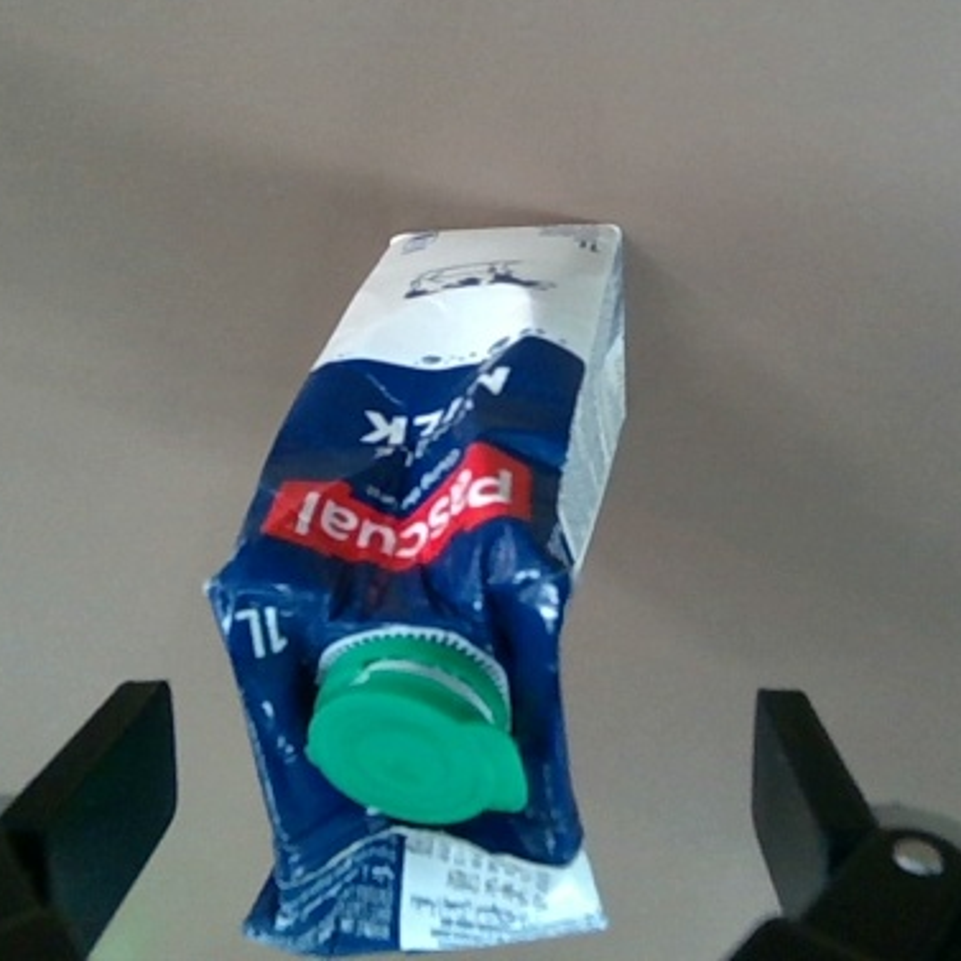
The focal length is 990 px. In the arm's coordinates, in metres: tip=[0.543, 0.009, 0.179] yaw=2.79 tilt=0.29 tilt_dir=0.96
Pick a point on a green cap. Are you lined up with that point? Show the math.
Green cap: at (411, 743)
Spot straight below the gripper: (474, 712)
Error right in the picture ≈ -0.007 m
Error up in the picture ≈ 0.008 m, ignoring height (the point only appears below the landing spot because of the viewpoint)
Picture right, in the arm's axes = (cos(yaw), sin(yaw)) = (cos(2.79), sin(2.79)) = (-0.939, 0.344)
Picture up, in the arm's axes = (-sin(yaw), cos(yaw)) = (-0.344, -0.939)
Move = error right * picture right + error up * picture up = -0.007 * (-0.939, 0.344) + 0.008 * (-0.344, -0.939) = (0.004, -0.010) m
Goal = tip + move = (0.543, 0.009) + (0.004, -0.010) = (0.547, -0.001) m
Length of the move = sqrt(0.004^2 + (-0.010)^2) = 0.011 m
Lined up (within 0.02 m)? 0.011 < 0.02, so yes
